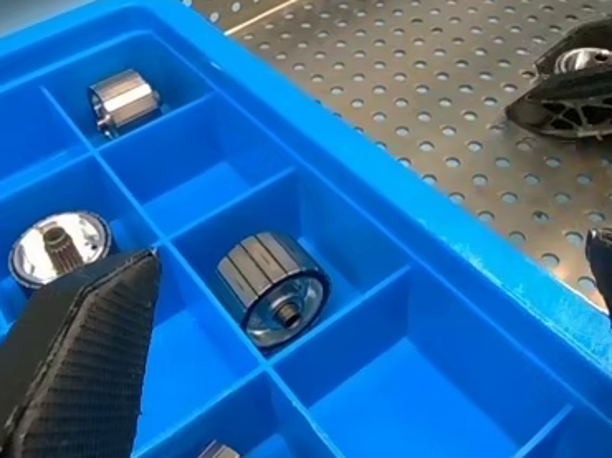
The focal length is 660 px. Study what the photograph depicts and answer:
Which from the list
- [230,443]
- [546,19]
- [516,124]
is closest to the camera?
[230,443]

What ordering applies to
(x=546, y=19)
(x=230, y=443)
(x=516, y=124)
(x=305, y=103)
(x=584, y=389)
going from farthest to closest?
(x=546, y=19) → (x=516, y=124) → (x=305, y=103) → (x=230, y=443) → (x=584, y=389)

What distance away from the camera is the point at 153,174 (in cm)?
26.0

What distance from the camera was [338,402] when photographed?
0.205m

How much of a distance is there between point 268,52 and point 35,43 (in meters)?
0.122

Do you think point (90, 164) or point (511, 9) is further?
point (511, 9)

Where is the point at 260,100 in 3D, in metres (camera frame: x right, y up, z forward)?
(-0.016, 0.045, 0.227)

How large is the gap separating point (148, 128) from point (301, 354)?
0.114m

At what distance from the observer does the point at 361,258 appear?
21.8 centimetres

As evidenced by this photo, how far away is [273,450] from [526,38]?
9.55 inches

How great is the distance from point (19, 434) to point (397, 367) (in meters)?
0.159

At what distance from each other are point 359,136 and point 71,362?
14.9 centimetres

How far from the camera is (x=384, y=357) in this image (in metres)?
0.213

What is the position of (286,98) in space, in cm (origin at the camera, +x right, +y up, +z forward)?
(-0.7, 4.6, 22.5)

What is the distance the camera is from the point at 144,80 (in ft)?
0.876

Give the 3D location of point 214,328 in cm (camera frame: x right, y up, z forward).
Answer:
(-2.9, -3.1, 20.7)

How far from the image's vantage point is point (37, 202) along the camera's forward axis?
23.4 centimetres

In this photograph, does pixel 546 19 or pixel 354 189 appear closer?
pixel 354 189

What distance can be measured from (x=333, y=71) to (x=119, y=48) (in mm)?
103

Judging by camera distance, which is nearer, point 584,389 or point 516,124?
point 584,389

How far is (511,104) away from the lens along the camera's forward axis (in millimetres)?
292

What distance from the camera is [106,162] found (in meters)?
0.243

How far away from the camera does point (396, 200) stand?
7.34 inches
